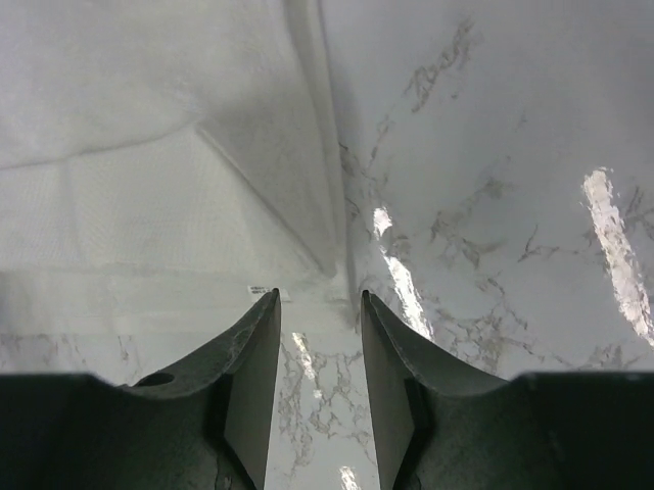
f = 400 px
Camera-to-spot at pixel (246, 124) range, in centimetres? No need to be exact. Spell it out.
Twenty-one centimetres
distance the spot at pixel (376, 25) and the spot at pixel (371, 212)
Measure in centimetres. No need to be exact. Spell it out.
Eight centimetres
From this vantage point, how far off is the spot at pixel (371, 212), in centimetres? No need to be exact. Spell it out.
Nineteen centimetres
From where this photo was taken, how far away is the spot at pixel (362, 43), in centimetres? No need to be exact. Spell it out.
Eighteen centimetres
